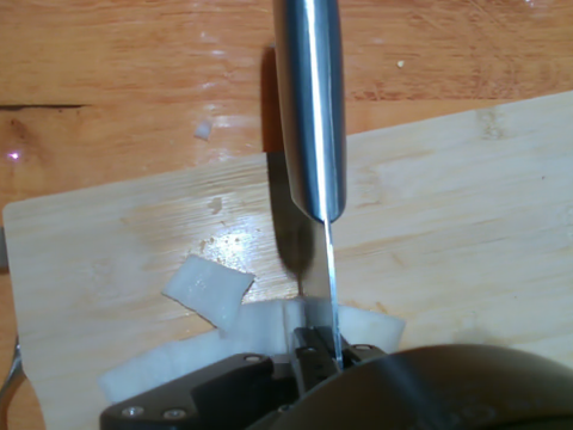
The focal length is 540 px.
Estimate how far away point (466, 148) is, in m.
0.26
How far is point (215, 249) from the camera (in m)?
0.26
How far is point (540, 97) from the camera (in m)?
0.27
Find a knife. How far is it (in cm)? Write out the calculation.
Position in the image: (308, 34)
Opposite edges: (290, 185), (344, 182)
Size in pixels = √((344 - 290)² + (185 - 182)²) = 54 px
Real size ≈ 1.8 cm
Depth = focal length · real size / size in pixels = 540 · 1.8 / 54 = 18.0 cm
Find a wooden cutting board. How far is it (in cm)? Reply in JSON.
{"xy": [468, 226], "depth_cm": 25.9}
